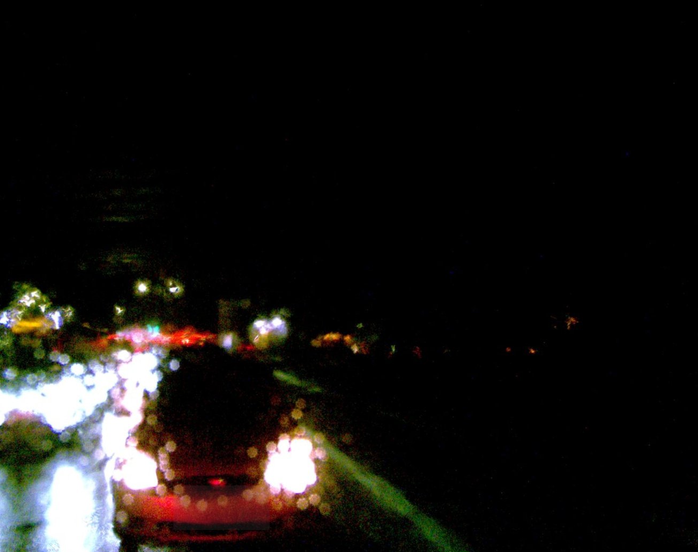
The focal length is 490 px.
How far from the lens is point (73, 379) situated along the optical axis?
8.98 meters

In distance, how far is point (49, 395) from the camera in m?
7.03

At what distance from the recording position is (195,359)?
964cm

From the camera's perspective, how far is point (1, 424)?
21.5 feet

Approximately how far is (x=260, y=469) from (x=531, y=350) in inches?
1966

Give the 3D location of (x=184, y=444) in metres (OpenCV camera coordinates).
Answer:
(-1.32, 1.35, 3.69)

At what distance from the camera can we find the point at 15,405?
6743 millimetres

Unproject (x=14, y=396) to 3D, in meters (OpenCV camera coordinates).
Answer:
(-5.36, 1.85, 6.71)

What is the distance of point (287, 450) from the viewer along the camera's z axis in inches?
152

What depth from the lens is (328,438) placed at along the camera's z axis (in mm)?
7866

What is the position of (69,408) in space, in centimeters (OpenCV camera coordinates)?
(-460, 212, 712)

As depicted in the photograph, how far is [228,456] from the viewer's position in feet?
11.5

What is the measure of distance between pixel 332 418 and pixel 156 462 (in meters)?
6.67

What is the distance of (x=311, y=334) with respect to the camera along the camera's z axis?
74771 millimetres
